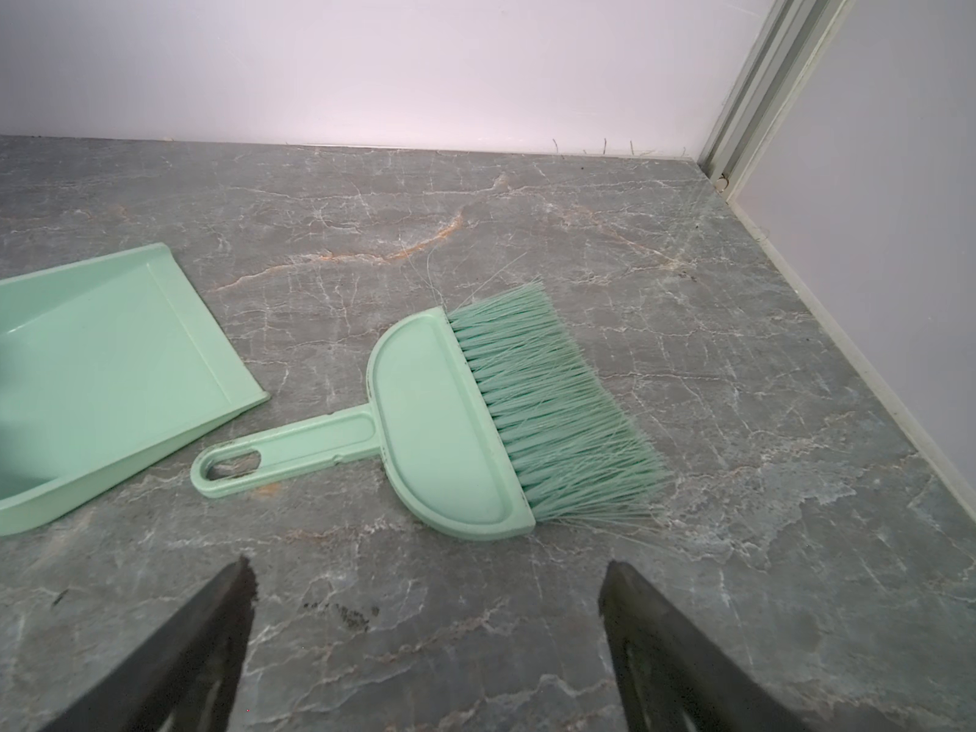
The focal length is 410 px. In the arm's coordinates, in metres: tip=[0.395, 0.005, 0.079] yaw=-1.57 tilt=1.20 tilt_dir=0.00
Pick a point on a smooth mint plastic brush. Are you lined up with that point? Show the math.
Smooth mint plastic brush: at (507, 443)
Where the gripper would land if it went straight down: (424, 644)
Offset right in the image ≈ 0.040 m
Offset up in the image ≈ 0.077 m
Image right, in the arm's axes = (cos(yaw), sin(yaw)) = (cos(-1.57), sin(-1.57)) = (0.001, -1.000)
Image up, in the arm's axes = (-sin(yaw), cos(yaw)) = (1.000, 0.001)
Move = offset right × image right + offset up × image up = 0.040 × (0.001, -1.000) + 0.077 × (1.000, 0.001) = (0.077, -0.040) m
Goal = tip + move = (0.395, 0.005) + (0.077, -0.040) = (0.472, -0.035) m
Length of the move = √(0.077² + (-0.040)²) = 0.087 m
Lined up (within 0.02 m)? 0.087 ≥ 0.02, so no
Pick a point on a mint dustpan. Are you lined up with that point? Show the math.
Mint dustpan: at (52, 377)
Where the gripper would land if it went straight down: (424, 644)
Offset right in the image ≈ -0.192 m
Offset up in the image ≈ 0.109 m
Image right, in the arm's axes = (cos(yaw), sin(yaw)) = (cos(-1.57), sin(-1.57)) = (0.001, -1.000)
Image up, in the arm's axes = (-sin(yaw), cos(yaw)) = (1.000, 0.001)
Move = offset right × image right + offset up × image up = -0.192 × (0.001, -1.000) + 0.109 × (1.000, 0.001) = (0.109, 0.192) m
Goal = tip + move = (0.395, 0.005) + (0.109, 0.192) = (0.504, 0.197) m
Length of the move = √(0.109² + 0.192²) = 0.221 m
Lined up (within 0.02 m)? 0.221 ≥ 0.02, so no
